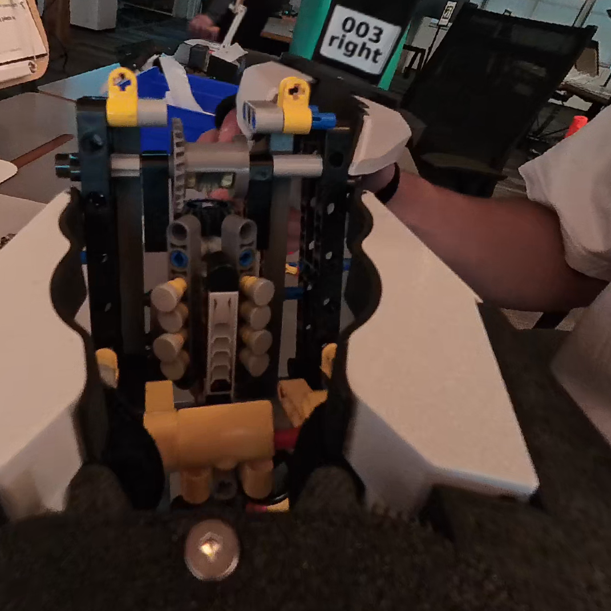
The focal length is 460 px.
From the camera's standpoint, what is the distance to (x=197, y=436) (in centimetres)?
12.0

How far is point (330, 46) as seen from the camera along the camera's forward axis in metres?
0.262

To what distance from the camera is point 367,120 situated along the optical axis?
176 mm

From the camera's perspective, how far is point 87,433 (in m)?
0.071

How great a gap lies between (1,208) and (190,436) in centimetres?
44.9

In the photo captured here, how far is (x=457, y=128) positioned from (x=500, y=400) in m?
1.459

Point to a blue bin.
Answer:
[178,97]

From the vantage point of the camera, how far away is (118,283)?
0.130 m

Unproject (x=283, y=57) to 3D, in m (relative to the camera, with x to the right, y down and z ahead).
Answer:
(-0.012, -0.135, 0.234)

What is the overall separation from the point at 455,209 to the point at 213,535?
391 millimetres

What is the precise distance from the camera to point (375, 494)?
0.262 ft

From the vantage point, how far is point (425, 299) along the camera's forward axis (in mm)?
96

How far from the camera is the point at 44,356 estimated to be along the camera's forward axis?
73 mm

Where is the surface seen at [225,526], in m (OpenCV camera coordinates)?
(-0.010, 0.024, 0.056)
